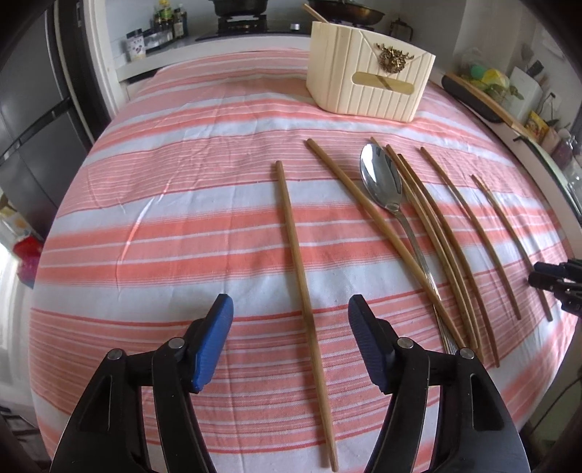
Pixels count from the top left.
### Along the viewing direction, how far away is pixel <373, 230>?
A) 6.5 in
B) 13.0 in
A) 6.5 in

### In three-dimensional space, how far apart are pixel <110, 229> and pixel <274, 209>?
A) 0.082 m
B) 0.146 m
B) 0.146 m

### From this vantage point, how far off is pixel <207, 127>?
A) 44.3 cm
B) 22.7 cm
B) 22.7 cm

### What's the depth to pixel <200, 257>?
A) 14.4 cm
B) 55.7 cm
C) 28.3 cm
A) 14.4 cm

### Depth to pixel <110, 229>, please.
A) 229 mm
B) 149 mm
B) 149 mm

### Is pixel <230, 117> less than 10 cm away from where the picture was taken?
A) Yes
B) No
B) No

